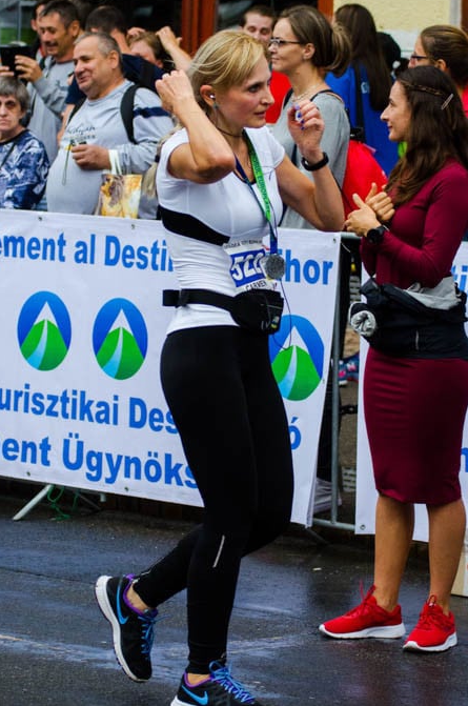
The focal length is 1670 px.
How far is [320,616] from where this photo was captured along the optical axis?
21.3ft

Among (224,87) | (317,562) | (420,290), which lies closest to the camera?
(224,87)

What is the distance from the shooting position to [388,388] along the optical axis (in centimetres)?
613

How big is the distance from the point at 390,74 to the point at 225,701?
4927mm

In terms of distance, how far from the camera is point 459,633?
634 cm

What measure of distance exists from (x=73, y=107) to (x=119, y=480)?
8.47 feet

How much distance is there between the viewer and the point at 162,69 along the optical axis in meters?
10.2

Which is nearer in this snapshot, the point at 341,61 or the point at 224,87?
the point at 224,87

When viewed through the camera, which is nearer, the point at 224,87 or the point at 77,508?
the point at 224,87

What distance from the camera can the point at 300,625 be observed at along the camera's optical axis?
6349 mm

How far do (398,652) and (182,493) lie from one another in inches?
71.3

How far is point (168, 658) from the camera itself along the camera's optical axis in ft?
19.3

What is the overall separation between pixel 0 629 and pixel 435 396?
180cm

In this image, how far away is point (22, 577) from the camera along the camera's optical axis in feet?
22.6

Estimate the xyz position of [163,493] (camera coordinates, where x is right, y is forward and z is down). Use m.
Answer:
(-0.32, 7.69, 0.65)

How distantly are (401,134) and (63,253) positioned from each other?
236 centimetres

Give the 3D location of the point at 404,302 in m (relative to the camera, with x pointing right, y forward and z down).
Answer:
(0.61, 6.02, -0.18)

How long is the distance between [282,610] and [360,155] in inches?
86.1

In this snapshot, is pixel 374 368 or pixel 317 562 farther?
pixel 317 562

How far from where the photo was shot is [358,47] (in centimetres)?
873

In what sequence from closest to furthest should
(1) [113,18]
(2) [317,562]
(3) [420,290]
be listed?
(3) [420,290] < (2) [317,562] < (1) [113,18]

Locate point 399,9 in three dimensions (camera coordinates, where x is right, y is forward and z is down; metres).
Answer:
(1.11, 11.19, -2.31)

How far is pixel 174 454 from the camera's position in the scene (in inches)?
300
